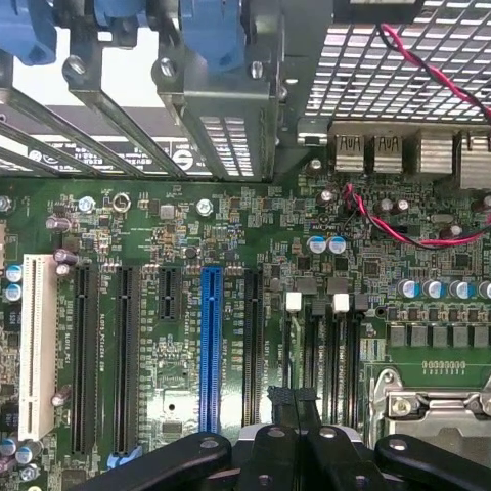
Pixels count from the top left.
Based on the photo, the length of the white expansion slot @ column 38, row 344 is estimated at 3 inches.
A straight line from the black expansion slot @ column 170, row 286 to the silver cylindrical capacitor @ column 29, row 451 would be 4 inches long.
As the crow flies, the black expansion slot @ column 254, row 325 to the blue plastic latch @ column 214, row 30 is 6 inches.
